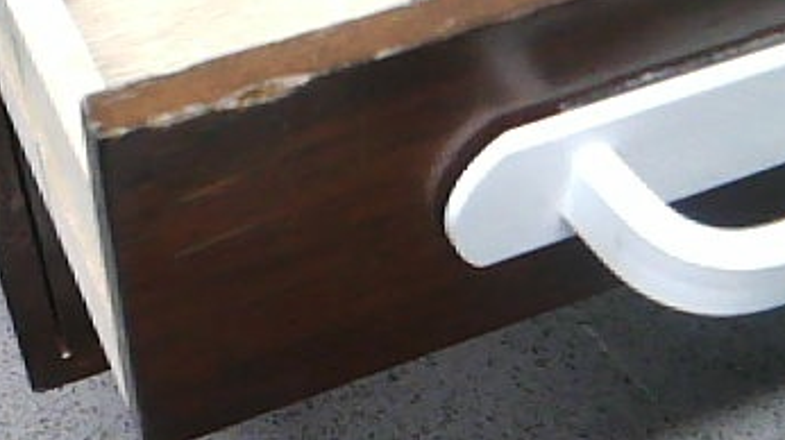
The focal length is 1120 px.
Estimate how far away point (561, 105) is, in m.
0.187
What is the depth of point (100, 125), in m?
0.154
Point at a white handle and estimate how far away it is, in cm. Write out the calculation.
Location: (588, 171)
Edge pixels: (687, 73), (761, 306)
Apparent size = √((761 − 687)² + (306 − 73)²) = 244 px
Actual size ≈ 4.1 cm
Depth = focal length × actual size / apparent size = 1120 × 4.1 / 244 = 18.8 cm
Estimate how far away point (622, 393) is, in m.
0.346
